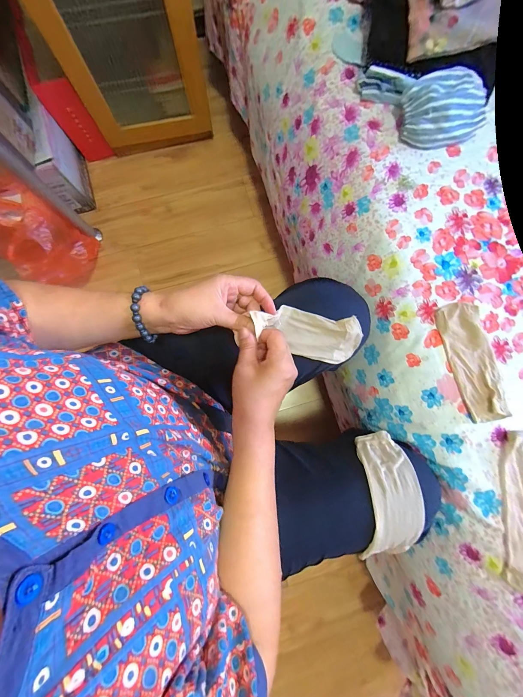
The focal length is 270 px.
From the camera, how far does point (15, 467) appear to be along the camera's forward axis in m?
0.167

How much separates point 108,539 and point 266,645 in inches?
7.81

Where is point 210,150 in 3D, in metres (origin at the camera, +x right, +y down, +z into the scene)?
(-0.178, -0.690, 0.952)

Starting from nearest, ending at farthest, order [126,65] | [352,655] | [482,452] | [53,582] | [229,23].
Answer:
[53,582] → [482,452] → [229,23] → [126,65] → [352,655]

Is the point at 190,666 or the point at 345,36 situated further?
the point at 345,36

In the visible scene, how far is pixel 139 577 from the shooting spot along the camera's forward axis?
19.1cm

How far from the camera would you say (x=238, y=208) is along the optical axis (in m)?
0.947

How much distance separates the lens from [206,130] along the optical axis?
0.925m

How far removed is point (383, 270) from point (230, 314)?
0.951 ft

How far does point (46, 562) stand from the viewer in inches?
6.26

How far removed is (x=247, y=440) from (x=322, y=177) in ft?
1.600

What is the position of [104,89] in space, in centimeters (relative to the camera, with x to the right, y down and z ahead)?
(-43.3, -71.6, 75.5)

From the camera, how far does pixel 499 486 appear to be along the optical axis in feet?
1.287

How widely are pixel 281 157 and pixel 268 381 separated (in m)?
0.548

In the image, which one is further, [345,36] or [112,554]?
[345,36]

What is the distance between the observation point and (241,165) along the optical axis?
943 millimetres

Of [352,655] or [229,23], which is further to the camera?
[352,655]

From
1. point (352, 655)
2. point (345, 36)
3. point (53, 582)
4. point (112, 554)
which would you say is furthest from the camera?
point (352, 655)

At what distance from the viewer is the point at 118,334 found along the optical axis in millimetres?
346

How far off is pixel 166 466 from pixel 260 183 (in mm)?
968

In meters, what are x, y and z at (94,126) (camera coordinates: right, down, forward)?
(-0.528, -0.700, 0.862)

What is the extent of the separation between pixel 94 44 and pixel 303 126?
0.590 meters

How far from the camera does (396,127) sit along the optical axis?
0.451 m
